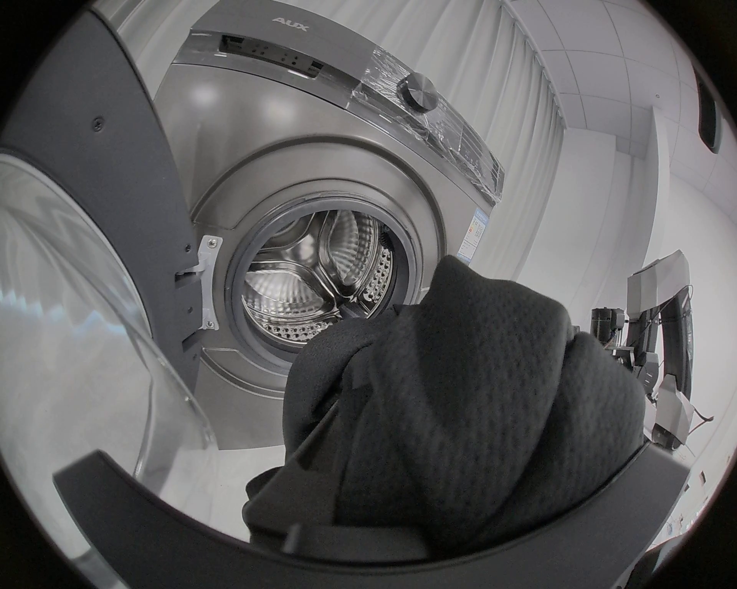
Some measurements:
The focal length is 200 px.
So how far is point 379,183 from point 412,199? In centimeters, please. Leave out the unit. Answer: 6.7
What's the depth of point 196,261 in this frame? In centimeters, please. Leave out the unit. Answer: 15.9
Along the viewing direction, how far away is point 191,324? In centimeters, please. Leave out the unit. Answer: 17.1
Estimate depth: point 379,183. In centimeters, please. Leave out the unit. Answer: 26.7
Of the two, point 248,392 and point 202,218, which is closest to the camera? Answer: point 202,218
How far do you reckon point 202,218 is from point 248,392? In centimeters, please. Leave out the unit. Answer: 30.2
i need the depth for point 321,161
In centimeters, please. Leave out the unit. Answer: 21.7
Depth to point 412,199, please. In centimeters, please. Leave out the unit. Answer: 30.3
